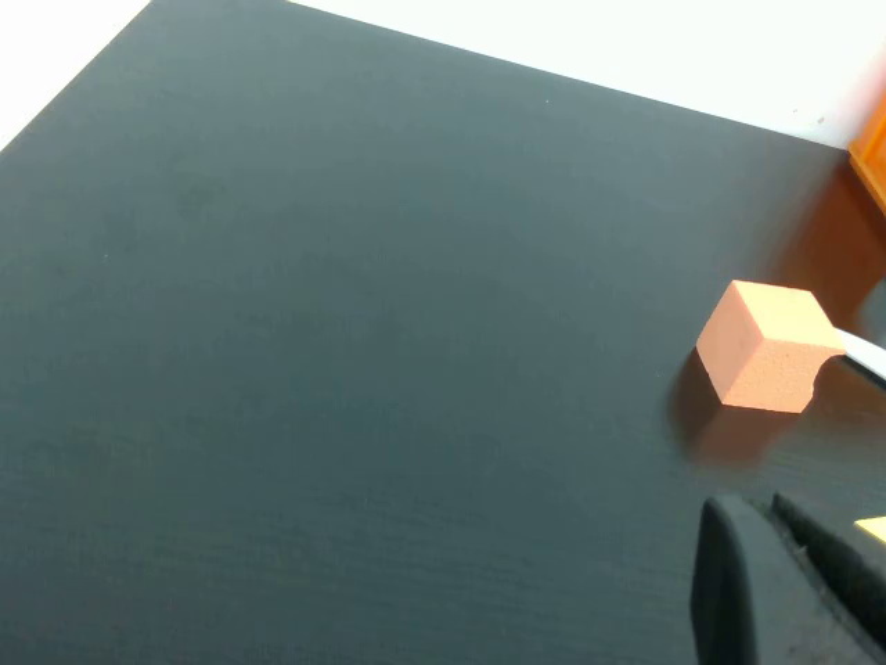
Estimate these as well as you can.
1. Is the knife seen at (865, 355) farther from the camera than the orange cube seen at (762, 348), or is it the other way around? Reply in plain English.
Probably the knife.
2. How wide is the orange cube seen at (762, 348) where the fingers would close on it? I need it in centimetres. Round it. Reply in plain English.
About 5 centimeters.
